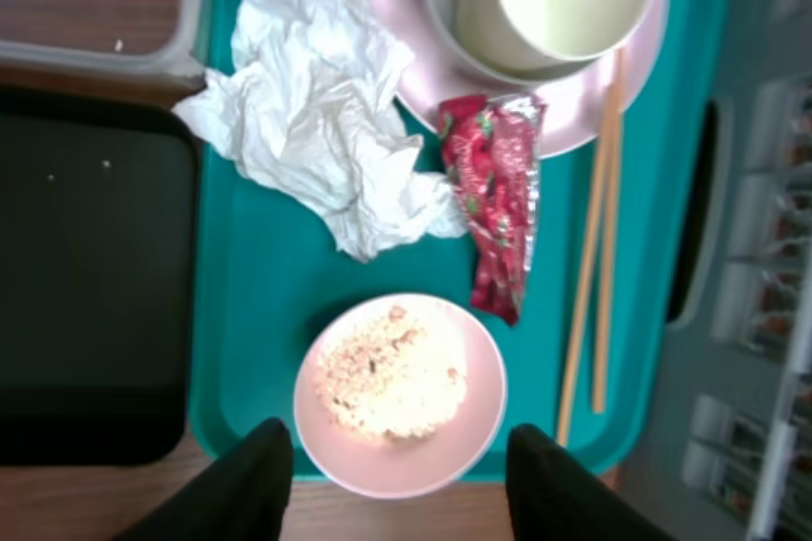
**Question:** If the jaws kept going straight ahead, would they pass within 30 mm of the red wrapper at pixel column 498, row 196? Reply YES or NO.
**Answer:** NO

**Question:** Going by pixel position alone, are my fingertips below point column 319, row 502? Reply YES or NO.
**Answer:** NO.

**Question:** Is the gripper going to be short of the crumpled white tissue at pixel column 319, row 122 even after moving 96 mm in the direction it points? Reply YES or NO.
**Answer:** YES

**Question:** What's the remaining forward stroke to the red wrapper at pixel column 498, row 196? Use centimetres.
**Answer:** Approx. 19.1 cm.

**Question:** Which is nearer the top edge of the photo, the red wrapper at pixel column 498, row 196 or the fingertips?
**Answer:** The red wrapper at pixel column 498, row 196 is nearer the top of the photo than the fingertips.

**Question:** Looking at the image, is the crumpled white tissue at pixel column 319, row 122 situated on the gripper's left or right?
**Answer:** My answer: left.

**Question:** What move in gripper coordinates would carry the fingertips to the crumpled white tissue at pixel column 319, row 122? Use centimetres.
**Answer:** You'd move 4.1 cm to the left, 3.2 cm up and 18.3 cm forward.

